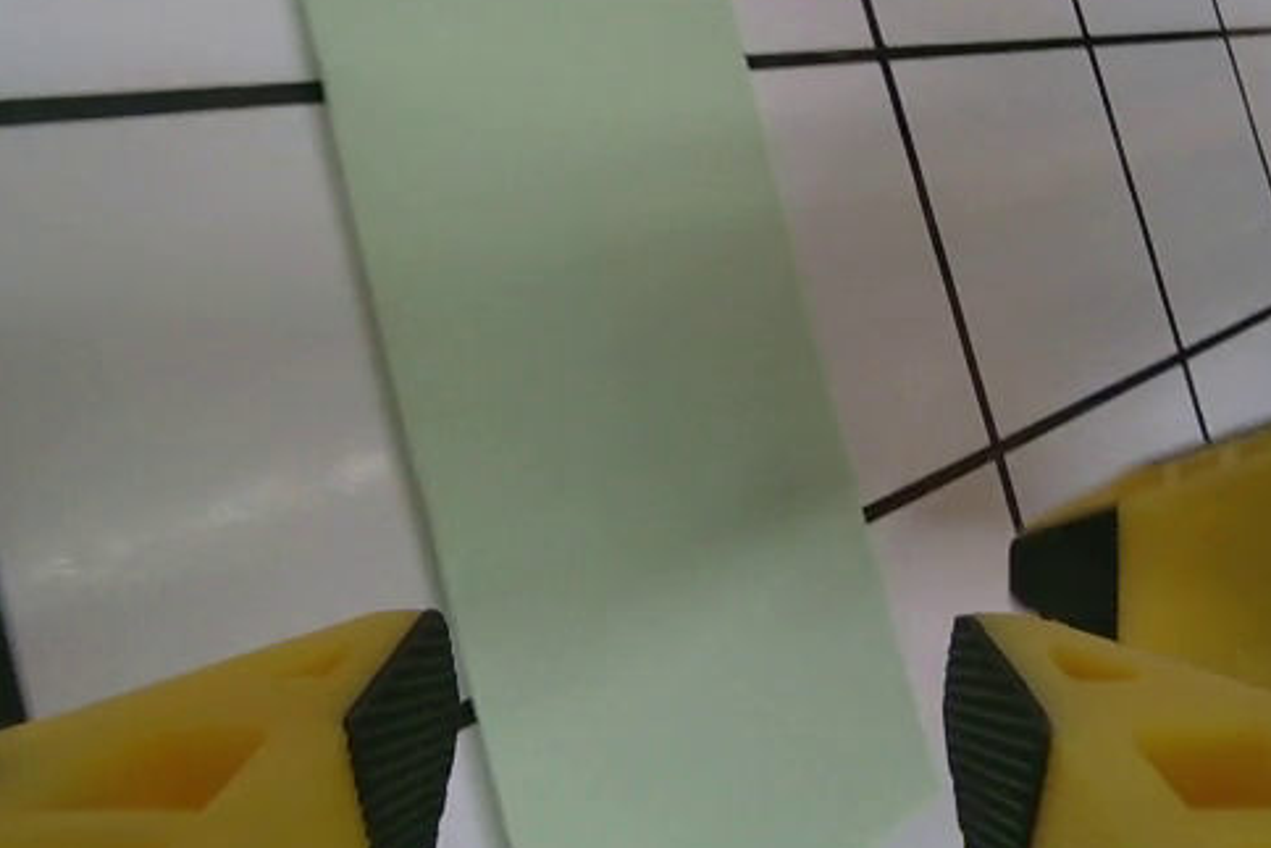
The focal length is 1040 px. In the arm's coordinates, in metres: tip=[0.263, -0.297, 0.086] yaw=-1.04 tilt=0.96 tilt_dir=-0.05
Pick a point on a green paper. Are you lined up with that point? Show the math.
Green paper: at (681, 662)
Spot straight below the gripper: (367, 633)
Gap right in the picture ≈ 0.057 m
Gap up in the picture ≈ -0.006 m
Picture right, in the arm's axes = (cos(yaw), sin(yaw)) = (cos(-1.04), sin(-1.04)) = (0.506, -0.862)
Picture up, in the arm's axes = (-sin(yaw), cos(yaw)) = (0.862, 0.506)
Move = gap right · picture right + gap up · picture up = 0.057 · (0.506, -0.862) + (-0.006) · (0.862, 0.506) = (0.024, -0.052) m
Target = tip + move = (0.263, -0.297) + (0.024, -0.052) = (0.287, -0.349) m
Length of the move = √(0.024² + (-0.052)²) = 0.057 m
Lined up (within 0.02 m)? 0.057 ≥ 0.02, so no
